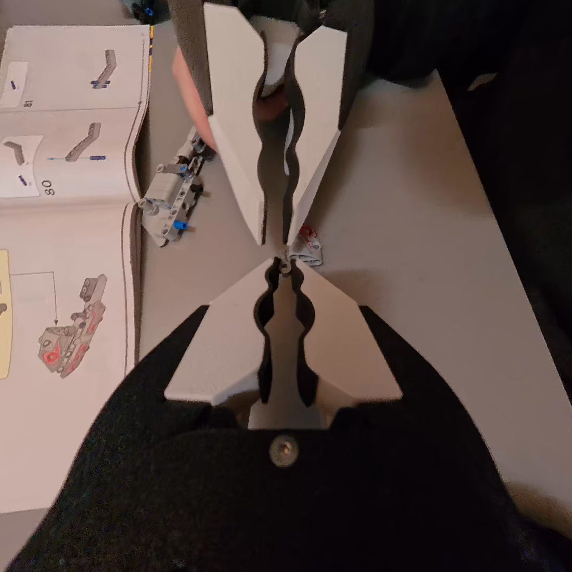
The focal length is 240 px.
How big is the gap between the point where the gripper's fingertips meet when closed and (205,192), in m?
0.099

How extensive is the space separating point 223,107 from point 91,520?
5.54 inches

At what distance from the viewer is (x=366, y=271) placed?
185 millimetres

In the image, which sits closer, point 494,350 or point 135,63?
point 494,350

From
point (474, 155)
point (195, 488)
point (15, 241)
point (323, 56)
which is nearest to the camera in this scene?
point (195, 488)

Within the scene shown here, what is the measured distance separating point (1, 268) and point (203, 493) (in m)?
0.218

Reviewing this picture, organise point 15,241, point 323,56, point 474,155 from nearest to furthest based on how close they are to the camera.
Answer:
1. point 323,56
2. point 15,241
3. point 474,155

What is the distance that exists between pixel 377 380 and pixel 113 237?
0.187 m

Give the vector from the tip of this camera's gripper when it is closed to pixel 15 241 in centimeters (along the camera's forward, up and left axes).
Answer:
(1.2, 1.6, 18.5)

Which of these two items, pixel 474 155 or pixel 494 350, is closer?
pixel 494 350

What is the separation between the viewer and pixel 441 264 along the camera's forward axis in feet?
0.619

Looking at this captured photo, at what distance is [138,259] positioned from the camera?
176 mm

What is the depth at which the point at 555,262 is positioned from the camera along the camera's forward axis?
171 millimetres

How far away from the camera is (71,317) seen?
16.3cm

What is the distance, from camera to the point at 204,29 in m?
0.102

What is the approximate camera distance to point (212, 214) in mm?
191

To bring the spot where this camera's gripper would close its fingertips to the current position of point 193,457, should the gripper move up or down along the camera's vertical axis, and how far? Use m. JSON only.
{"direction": "down", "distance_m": 0.049}

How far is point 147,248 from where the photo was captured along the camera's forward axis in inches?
7.18

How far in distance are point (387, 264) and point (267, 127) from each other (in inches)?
6.21

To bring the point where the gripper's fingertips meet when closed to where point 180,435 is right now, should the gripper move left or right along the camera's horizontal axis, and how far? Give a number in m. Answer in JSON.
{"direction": "left", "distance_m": 0.025}

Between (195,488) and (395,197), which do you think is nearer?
(195,488)

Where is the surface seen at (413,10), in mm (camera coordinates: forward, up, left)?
(184, 211, -98)

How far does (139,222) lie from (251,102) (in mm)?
125

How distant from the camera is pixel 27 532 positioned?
139 millimetres

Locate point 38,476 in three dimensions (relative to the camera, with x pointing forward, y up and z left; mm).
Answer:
(144, -115, 149)

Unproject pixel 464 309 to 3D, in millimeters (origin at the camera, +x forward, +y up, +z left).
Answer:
(181, -17, -135)

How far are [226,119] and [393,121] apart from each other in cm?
18.0
